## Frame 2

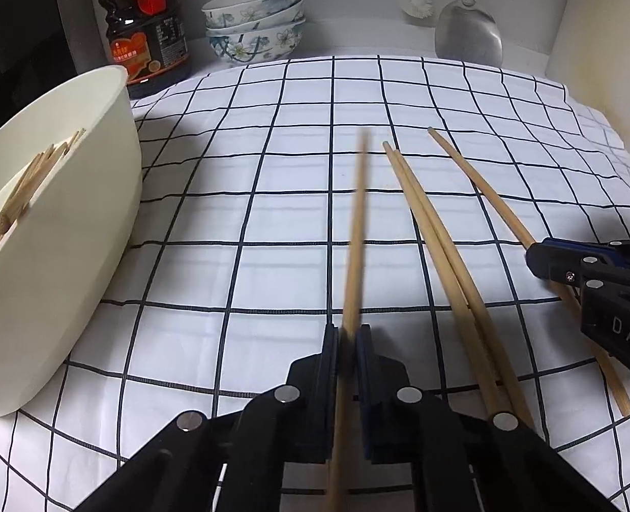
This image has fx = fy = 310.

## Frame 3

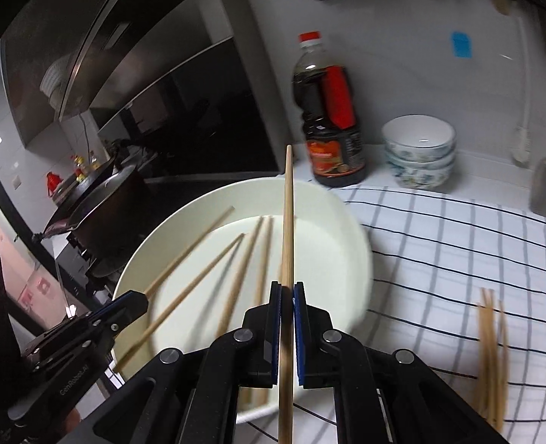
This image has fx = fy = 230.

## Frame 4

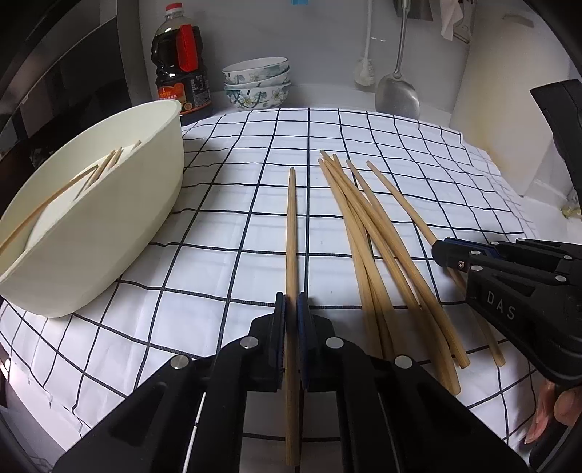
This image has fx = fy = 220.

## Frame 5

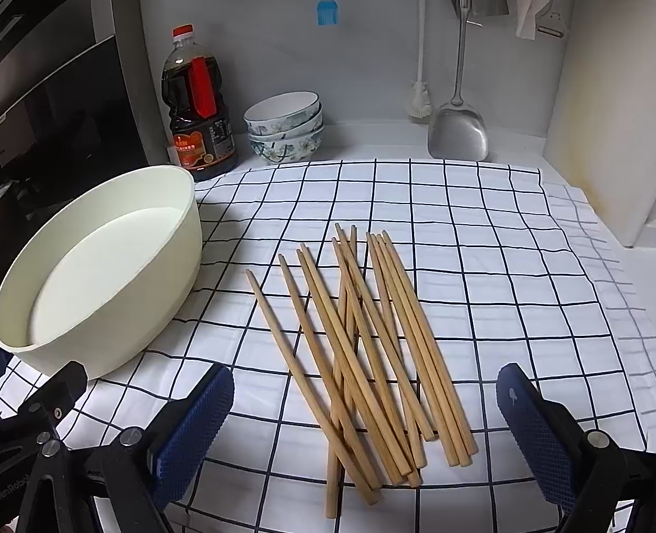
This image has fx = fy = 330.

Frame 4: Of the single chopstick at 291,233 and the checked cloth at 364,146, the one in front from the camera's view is the single chopstick.
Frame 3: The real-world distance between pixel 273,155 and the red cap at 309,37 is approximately 24 centimetres.
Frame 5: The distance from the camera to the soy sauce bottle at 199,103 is 42 centimetres.
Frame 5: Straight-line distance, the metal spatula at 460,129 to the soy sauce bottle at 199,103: 38 centimetres.
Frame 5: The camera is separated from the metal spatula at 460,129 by 41 centimetres.
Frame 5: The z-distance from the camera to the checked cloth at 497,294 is 27 centimetres.
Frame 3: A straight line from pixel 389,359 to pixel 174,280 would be 30 centimetres long.
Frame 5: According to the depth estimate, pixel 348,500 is 16 centimetres from the camera.
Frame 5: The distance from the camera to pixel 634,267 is 27 centimetres.
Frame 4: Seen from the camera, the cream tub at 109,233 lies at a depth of 10 centimetres.
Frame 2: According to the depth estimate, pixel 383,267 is 15 centimetres from the camera.
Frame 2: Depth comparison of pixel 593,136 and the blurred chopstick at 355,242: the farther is pixel 593,136.
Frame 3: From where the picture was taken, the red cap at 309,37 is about 25 centimetres away.
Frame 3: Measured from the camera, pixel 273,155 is 44 centimetres away.
